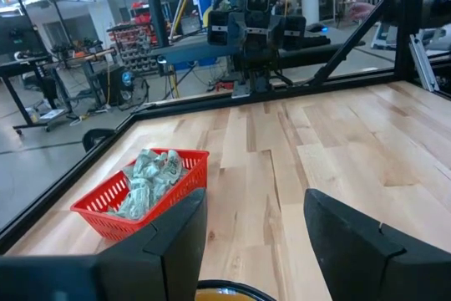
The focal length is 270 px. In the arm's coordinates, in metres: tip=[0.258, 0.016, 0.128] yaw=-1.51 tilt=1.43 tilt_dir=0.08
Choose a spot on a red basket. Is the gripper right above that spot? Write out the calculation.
Red basket: at (106, 196)
Where the gripper would land: below the image
Error right in the image ≈ -0.199 m
Error up in the image ≈ 0.200 m
Image right, in the arm's axes = (cos(yaw), sin(yaw)) = (cos(-1.51), sin(-1.51)) = (0.061, -0.998)
Image up, in the arm's axes = (-sin(yaw), cos(yaw)) = (0.998, 0.061)
Move = error right × image right + error up × image up = -0.199 × (0.061, -0.998) + 0.200 × (0.998, 0.061) = (0.187, 0.211) m
New position = tip + move = (0.258, 0.016) + (0.187, 0.211) = (0.445, 0.227) m
Length of the move = √(0.187² + 0.211²) = 0.282 m
Lined up (within 0.02 m)? 0.282 ≥ 0.02, so no
